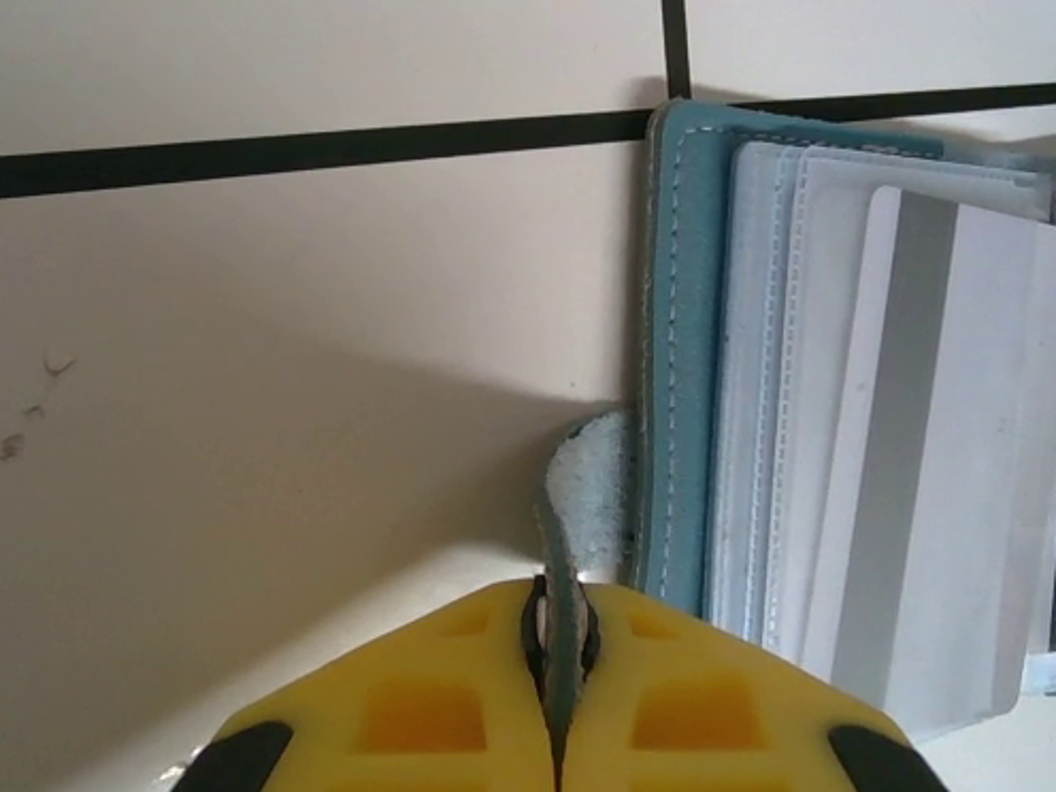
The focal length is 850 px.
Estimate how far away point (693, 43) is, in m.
0.116
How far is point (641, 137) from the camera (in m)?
0.114
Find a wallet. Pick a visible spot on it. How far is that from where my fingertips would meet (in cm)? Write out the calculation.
Where the fingertips would meet: pixel (560, 631), depth ≈ 9.4 cm
Wallet: pixel (937, 414), depth ≈ 13.1 cm
Ahead = object depth − fingertip depth = 13.1 − 9.4 = 3.7 cm
Right of the fingertips ≈ 6.0 cm
Down from the fingertips ≈ -2.0 cm
Total distance = √(ahead² + right² + down²) = √(3.7² + 6.0² + (-2.0)²) = 7.3 cm
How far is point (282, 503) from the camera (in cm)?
9.6
